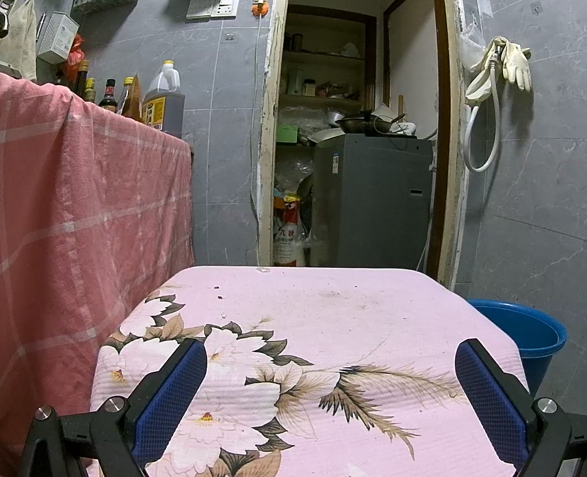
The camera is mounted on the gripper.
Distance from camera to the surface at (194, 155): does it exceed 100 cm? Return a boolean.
False
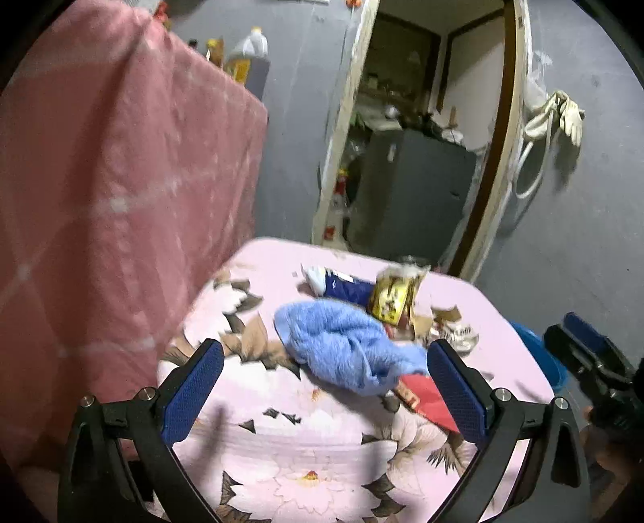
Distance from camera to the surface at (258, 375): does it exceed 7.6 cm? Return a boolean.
True
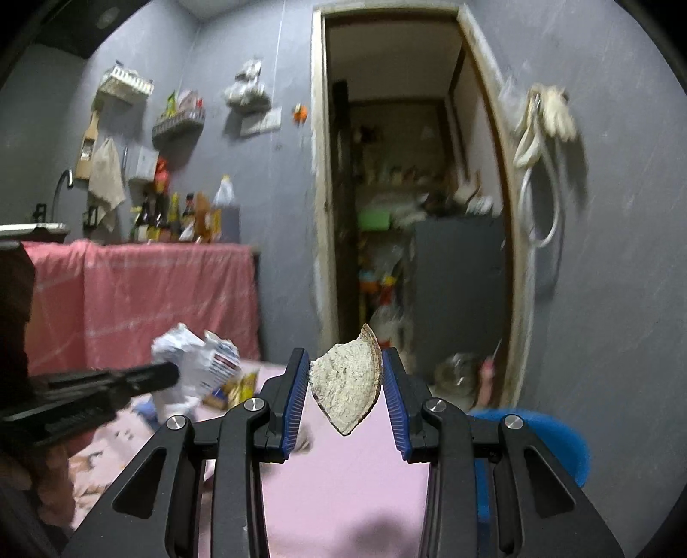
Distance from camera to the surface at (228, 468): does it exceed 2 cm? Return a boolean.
True
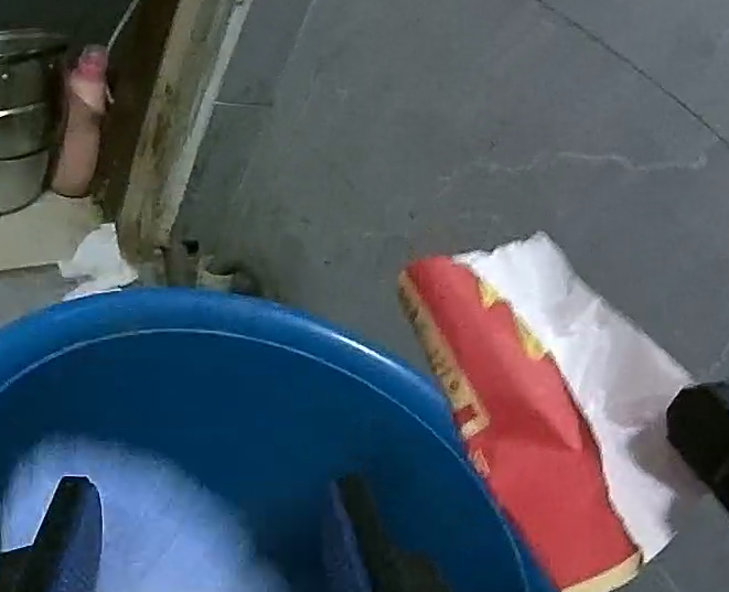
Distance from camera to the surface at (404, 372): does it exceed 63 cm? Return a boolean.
False
